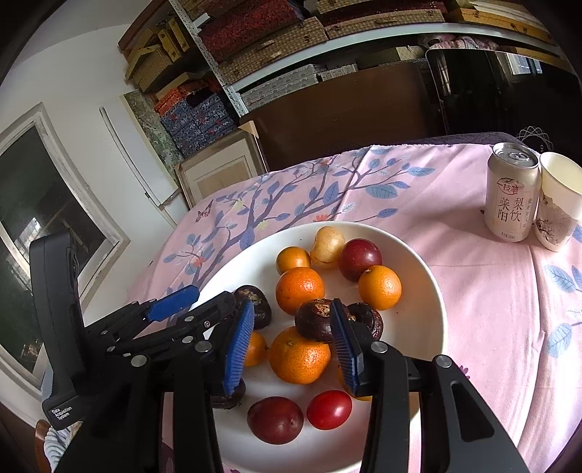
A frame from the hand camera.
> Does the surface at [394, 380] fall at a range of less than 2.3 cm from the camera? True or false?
False.
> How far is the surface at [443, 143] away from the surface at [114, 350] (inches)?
My estimate is 20.7 in.
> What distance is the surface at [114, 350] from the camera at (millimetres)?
It's about 97 mm away.
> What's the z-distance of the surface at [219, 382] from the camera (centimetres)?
Roughly 6.2 cm from the viewpoint.
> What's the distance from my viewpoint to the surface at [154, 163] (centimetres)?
The surface at [154, 163] sits about 117.4 cm away.
